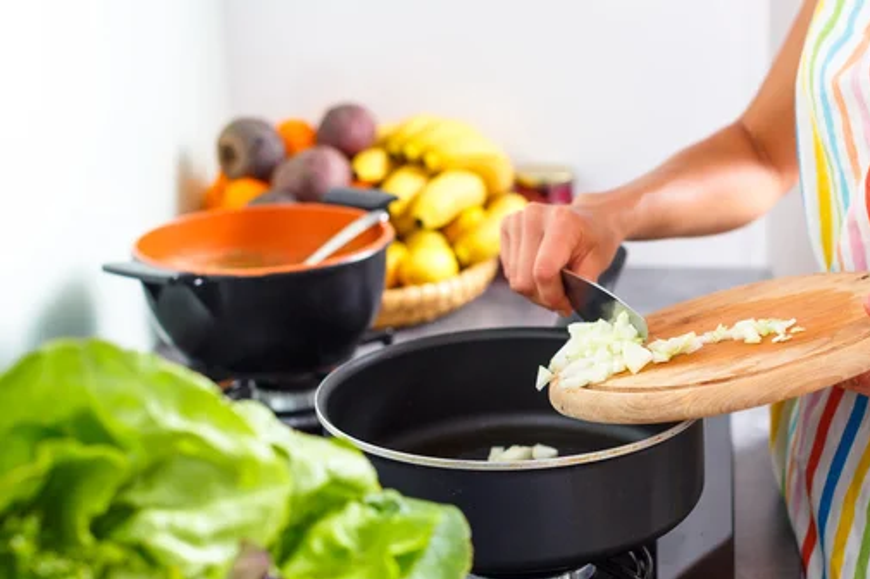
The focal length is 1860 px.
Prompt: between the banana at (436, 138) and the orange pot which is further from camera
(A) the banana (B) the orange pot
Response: A

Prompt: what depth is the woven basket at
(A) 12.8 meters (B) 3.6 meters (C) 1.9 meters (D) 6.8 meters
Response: C

